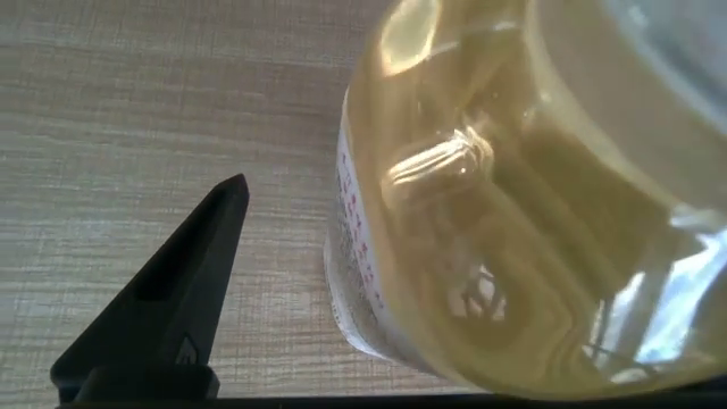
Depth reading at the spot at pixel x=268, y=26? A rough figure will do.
23 cm
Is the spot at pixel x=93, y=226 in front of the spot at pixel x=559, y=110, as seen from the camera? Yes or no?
yes
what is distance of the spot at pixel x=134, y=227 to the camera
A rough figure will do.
17 cm
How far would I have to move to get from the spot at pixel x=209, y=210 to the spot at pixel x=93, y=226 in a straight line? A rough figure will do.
11 cm
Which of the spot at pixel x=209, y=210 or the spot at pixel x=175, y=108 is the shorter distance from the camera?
the spot at pixel x=209, y=210
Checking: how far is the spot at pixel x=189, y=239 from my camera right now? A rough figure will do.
9 cm
